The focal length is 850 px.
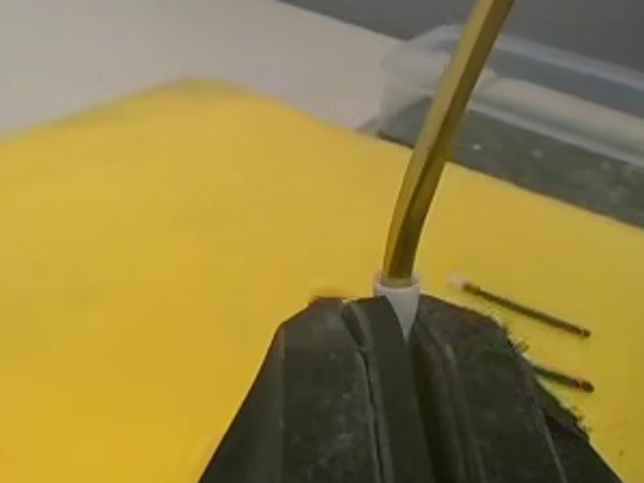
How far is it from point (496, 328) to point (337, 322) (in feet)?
0.05

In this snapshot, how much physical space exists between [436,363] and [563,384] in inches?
9.77

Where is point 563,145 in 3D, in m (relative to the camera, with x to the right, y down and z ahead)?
(0.131, -0.051, 0.463)

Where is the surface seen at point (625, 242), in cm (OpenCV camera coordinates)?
(15.4, 0.1, 43.1)

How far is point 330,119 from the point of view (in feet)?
1.77

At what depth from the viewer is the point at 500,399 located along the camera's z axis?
0.07 m

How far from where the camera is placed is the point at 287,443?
65mm

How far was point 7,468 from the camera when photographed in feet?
0.73

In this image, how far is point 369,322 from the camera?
8.4 centimetres

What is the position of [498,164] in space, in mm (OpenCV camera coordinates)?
(100, -43, 485)

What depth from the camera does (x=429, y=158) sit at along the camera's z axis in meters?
0.09

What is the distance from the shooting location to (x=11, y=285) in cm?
29.7

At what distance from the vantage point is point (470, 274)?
0.37 m

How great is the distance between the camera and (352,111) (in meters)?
0.56
